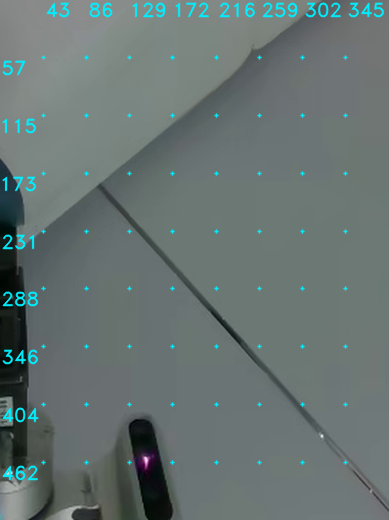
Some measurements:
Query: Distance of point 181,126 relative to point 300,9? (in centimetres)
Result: around 17.2cm
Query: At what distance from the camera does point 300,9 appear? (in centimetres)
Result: around 88.0cm
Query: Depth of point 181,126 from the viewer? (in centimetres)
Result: around 90.1cm
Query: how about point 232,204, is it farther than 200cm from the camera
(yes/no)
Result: no
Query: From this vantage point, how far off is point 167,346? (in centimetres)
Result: around 84.8cm
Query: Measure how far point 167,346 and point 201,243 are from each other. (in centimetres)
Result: around 10.7cm
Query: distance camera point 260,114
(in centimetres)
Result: around 90.7cm
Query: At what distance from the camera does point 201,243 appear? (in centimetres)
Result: around 87.3cm
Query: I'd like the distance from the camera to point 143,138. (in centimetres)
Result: around 83.3cm
